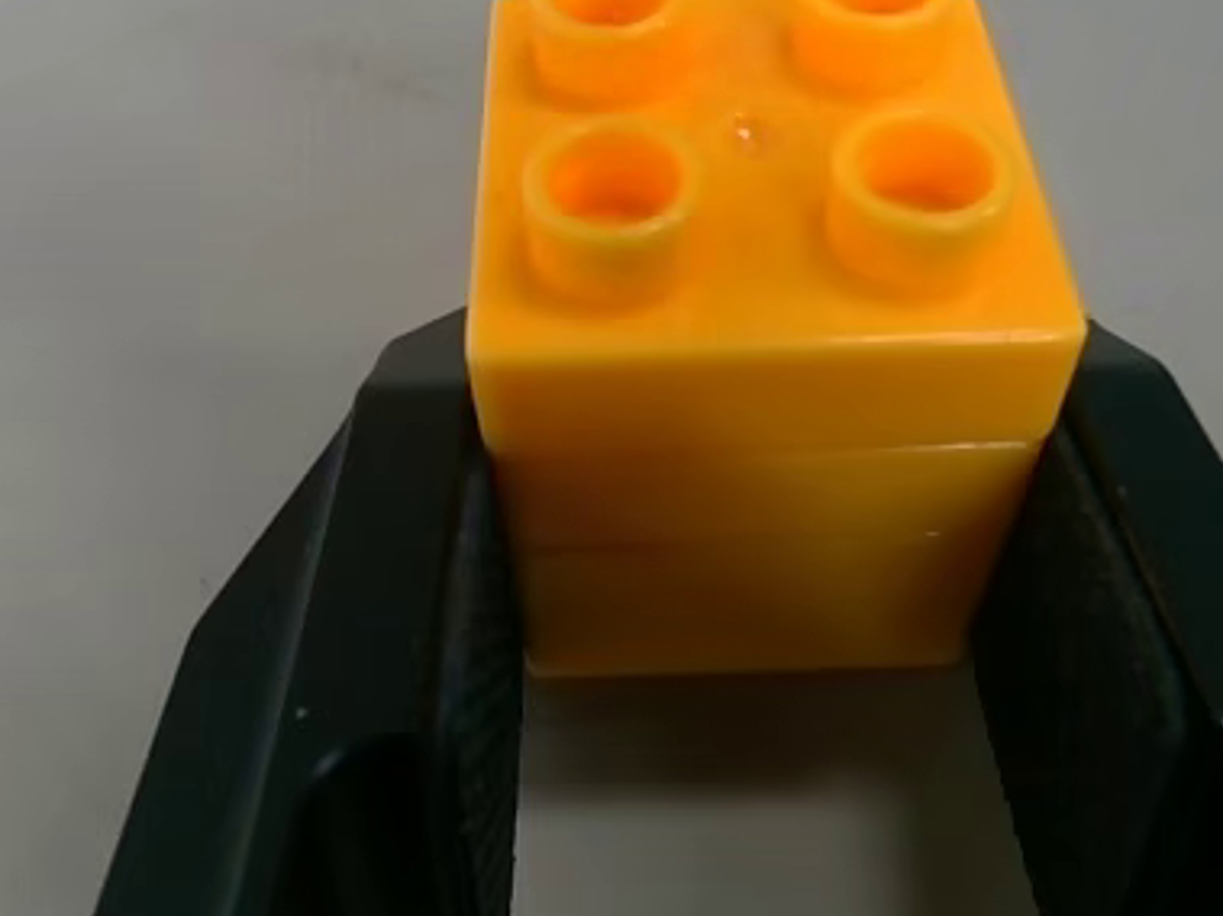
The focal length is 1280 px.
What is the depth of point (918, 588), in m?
0.083
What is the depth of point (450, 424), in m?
0.075
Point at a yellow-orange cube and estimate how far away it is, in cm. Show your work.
Position in the image: (766, 304)
Edges: (470, 318), (1080, 293)
Size in the image = √((1080 − 470)² + (318 − 293)²) = 611 px
Actual size ≈ 3.3 cm
Distance = focal length × actual size / size in the image = 1280 × 3.3 / 611 = 6.9 cm
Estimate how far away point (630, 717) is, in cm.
8.3
